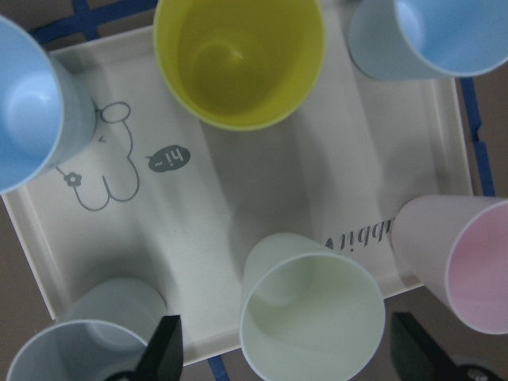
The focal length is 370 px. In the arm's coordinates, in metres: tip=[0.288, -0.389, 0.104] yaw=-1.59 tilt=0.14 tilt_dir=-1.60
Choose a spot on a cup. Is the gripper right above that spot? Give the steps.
Cup: at (313, 317)
Where the gripper would land: (255, 258)
Error right in the picture ≈ 0.037 m
Error up in the picture ≈ -0.038 m
Picture right, in the arm's axes = (cos(yaw), sin(yaw)) = (cos(-1.59), sin(-1.59)) = (-0.019, -1.000)
Picture up, in the arm's axes = (-sin(yaw), cos(yaw)) = (1.000, -0.019)
Move = error right × picture right + error up × picture up = 0.037 × (-0.019, -1.000) + (-0.038) × (1.000, -0.019) = (-0.039, -0.036) m
Target = tip + move = (0.288, -0.389) + (-0.039, -0.036) = (0.249, -0.425) m
Distance to move = √((-0.039)² + (-0.036)²) = 0.053 m
Lined up (within 0.02 m)? 0.053 ≥ 0.02, so no
